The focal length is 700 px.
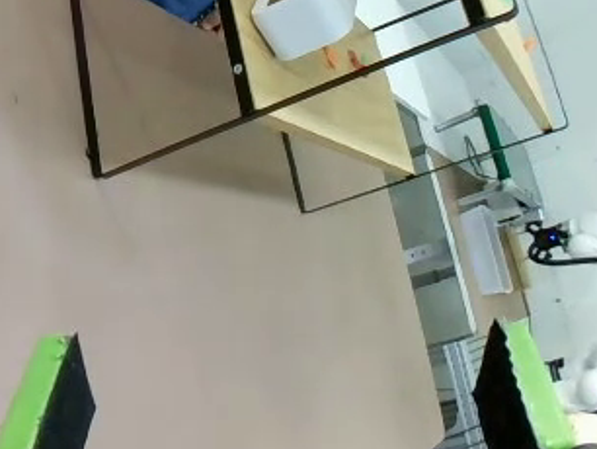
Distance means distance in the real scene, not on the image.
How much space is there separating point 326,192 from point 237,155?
0.25 metres

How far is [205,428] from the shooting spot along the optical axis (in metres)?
0.59

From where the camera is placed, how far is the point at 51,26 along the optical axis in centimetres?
55.4

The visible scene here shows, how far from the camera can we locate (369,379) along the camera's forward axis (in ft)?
3.14

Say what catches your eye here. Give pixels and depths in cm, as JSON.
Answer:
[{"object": "shelf", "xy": [256, 67], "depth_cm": 51.3}]

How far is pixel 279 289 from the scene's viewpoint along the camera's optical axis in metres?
0.80

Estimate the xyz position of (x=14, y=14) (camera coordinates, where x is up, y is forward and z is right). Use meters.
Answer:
(0.165, 0.511, -0.226)

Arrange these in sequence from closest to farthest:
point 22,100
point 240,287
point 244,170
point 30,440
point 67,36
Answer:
point 30,440
point 22,100
point 67,36
point 240,287
point 244,170

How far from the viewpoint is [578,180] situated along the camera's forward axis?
3455mm

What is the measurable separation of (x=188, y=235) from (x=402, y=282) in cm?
63.3

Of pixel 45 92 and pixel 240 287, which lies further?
pixel 240 287

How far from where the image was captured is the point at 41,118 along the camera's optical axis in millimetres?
512

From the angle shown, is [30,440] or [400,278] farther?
[400,278]

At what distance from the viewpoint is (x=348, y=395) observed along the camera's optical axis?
0.88 m

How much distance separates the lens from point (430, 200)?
84.26 inches

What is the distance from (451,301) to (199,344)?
5.158ft

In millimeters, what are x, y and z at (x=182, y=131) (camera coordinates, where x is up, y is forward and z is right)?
(94, 706, -118)

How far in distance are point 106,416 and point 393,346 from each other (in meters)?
0.67
